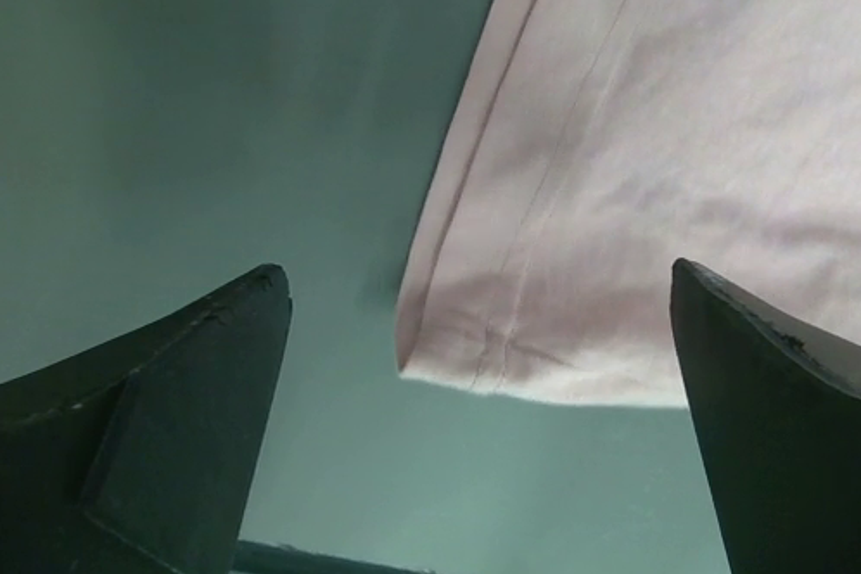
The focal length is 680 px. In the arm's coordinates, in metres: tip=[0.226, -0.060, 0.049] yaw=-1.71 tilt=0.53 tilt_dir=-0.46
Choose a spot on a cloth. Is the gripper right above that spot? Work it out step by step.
Cloth: pixel (746, 64)
Where the gripper would land: (455, 218)
Error right in the image ≈ 0.076 m
Error up in the image ≈ 0.038 m
Image right, in the arm's axes = (cos(yaw), sin(yaw)) = (cos(-1.71), sin(-1.71)) = (-0.139, -0.990)
Image up, in the arm's axes = (-sin(yaw), cos(yaw)) = (0.990, -0.139)
Move = error right · image right + error up · image up = 0.076 · (-0.139, -0.990) + 0.038 · (0.990, -0.139) = (0.027, -0.081) m
New position = tip + move = (0.226, -0.060) + (0.027, -0.081) = (0.253, -0.141) m
Distance to move = √(0.027² + (-0.081)²) = 0.085 m
Lined up (within 0.02 m)? 0.085 ≥ 0.02, so no
